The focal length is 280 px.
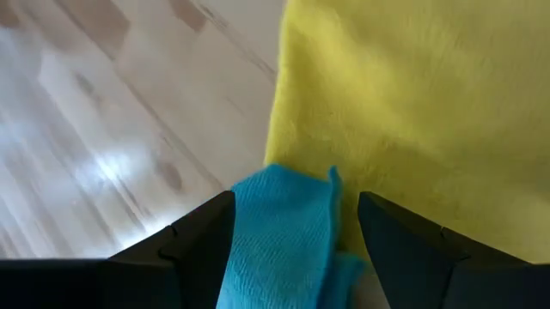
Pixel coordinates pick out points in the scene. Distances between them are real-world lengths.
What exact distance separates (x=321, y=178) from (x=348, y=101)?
1.69 inches

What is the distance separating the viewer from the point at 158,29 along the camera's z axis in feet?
0.655

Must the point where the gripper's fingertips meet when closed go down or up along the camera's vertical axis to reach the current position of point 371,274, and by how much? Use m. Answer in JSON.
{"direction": "down", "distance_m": 0.043}

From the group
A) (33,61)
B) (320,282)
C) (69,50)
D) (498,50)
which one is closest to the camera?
(498,50)

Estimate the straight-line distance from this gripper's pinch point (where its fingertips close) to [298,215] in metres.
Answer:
0.039

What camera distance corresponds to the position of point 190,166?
0.204m

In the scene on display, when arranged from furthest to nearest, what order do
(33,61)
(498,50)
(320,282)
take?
(33,61) > (320,282) > (498,50)

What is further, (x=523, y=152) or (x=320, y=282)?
(x=320, y=282)

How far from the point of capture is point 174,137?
20.8cm

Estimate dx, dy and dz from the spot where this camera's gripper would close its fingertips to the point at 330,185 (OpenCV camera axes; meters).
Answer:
(0.018, -0.004, 0.036)

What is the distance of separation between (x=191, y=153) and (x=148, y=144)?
0.157ft

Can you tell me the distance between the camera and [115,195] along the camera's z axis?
0.843ft

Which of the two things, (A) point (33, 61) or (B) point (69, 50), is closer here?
(B) point (69, 50)

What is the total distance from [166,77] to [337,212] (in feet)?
0.505

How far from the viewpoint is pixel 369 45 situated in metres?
0.119

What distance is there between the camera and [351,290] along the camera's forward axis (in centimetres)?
15.2

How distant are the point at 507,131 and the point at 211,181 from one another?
6.48 inches

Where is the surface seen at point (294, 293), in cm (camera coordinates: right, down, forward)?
(0.9, 6.8, 13.8)

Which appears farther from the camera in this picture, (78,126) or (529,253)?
(78,126)

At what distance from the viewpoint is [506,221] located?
11.4 centimetres

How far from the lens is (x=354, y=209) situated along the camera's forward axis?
14.3 cm

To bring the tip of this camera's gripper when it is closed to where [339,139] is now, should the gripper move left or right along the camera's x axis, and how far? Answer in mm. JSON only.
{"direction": "right", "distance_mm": 21}

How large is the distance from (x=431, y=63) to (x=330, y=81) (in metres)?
0.044

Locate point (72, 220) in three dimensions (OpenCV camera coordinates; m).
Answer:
(-0.226, 0.070, 0.305)

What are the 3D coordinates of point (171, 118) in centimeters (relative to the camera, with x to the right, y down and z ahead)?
(-7.8, -2.8, 20.6)

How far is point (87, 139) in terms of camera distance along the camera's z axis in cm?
26.6

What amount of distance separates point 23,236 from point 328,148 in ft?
1.497
